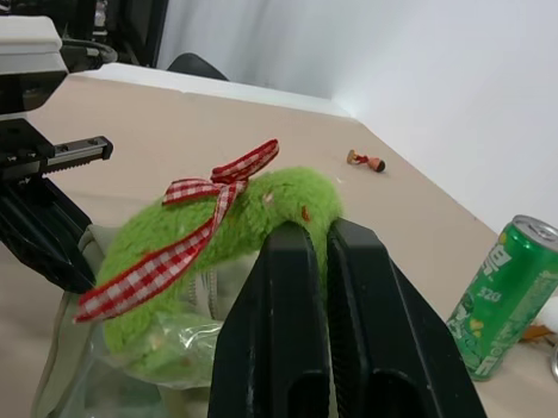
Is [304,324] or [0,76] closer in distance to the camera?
[304,324]

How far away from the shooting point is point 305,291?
0.071 m

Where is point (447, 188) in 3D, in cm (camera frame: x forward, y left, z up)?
(79.4, -28.2, 3.4)

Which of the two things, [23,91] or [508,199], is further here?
[508,199]

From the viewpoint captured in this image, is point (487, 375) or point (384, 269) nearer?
point (384, 269)

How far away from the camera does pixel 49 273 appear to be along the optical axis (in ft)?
0.674

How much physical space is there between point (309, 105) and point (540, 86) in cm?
44.6

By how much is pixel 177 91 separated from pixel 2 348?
1.882ft

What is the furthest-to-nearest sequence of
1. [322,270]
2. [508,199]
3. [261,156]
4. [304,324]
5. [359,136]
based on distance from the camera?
[359,136], [508,199], [261,156], [322,270], [304,324]

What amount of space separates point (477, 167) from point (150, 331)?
0.713 metres

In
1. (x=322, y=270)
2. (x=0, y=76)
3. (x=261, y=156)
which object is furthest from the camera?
(x=0, y=76)

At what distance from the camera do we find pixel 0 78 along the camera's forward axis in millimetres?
183

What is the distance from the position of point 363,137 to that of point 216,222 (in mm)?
831

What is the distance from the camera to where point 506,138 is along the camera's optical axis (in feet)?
2.326

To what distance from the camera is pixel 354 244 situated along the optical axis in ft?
0.270

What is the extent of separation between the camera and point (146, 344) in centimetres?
13.7

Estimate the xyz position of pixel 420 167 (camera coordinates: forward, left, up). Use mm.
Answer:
(849, -253, 75)

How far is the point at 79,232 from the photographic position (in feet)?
0.700

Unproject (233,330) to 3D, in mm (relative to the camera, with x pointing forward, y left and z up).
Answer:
(70, 7, -18)

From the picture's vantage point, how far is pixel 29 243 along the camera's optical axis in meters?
0.202

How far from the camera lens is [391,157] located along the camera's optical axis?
858mm

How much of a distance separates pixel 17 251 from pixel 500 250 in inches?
13.32

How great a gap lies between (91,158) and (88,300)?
0.485 feet
